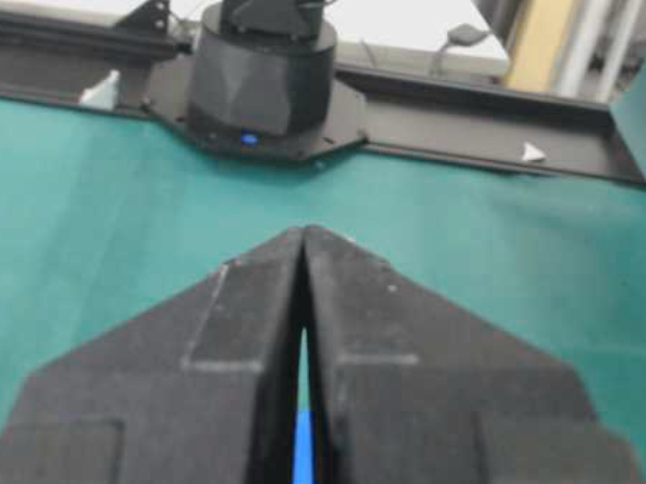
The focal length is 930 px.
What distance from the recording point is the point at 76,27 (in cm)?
86.9

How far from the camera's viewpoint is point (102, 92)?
770mm

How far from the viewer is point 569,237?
69.0 centimetres

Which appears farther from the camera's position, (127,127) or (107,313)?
(127,127)

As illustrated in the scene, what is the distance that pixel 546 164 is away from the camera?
0.796 meters

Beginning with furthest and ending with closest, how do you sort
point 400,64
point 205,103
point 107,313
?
point 400,64 → point 205,103 → point 107,313

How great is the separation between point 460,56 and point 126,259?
59.0cm

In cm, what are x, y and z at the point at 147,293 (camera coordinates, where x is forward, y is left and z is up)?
(55.3, 10.4, -3.1)

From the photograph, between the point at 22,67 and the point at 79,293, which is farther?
the point at 22,67

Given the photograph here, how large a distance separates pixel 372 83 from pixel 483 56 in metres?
0.228

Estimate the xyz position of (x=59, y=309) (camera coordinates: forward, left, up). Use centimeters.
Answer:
(52.8, 15.0, -3.8)

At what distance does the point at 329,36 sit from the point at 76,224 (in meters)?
0.237

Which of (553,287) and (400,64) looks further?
(400,64)

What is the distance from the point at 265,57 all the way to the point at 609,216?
29.5cm

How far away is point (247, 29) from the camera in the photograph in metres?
0.651

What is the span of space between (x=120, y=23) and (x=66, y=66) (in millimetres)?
88

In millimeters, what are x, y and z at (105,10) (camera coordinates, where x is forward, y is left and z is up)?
(981, 233, 247)

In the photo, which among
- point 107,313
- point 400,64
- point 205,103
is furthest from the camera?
point 400,64

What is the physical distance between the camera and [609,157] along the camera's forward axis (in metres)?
0.831

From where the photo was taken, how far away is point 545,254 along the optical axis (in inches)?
26.13

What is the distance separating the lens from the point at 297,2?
63.4 centimetres

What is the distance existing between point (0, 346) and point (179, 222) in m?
0.168

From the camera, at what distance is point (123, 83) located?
813 mm
